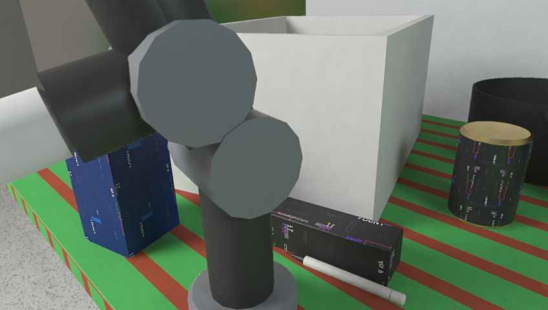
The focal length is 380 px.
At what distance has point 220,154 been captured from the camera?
22.4cm

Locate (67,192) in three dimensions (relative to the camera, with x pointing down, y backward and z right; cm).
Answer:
(5.5, -56.4, -30.5)

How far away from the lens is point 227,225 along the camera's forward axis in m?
0.266

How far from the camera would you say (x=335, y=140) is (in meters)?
0.418

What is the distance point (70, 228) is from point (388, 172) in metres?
0.403

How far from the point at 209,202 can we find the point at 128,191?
0.552 feet

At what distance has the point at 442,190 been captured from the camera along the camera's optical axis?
0.533 metres

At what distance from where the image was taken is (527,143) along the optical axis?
404 mm

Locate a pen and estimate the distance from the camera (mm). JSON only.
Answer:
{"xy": [351, 279], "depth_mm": 360}

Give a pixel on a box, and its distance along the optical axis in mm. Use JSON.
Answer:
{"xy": [338, 239], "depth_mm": 372}

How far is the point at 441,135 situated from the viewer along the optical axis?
0.741 meters

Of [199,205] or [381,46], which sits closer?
[381,46]

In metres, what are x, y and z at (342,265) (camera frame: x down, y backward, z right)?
(0.110, -0.380, 0.069)

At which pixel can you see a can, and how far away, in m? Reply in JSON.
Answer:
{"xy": [489, 173], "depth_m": 0.418}

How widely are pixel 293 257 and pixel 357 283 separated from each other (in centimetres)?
7.2

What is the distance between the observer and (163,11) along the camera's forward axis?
194 mm

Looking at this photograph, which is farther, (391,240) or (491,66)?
(491,66)

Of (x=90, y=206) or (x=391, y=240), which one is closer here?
(x=391, y=240)

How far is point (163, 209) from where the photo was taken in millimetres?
444

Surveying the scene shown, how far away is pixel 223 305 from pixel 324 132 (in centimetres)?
21.1
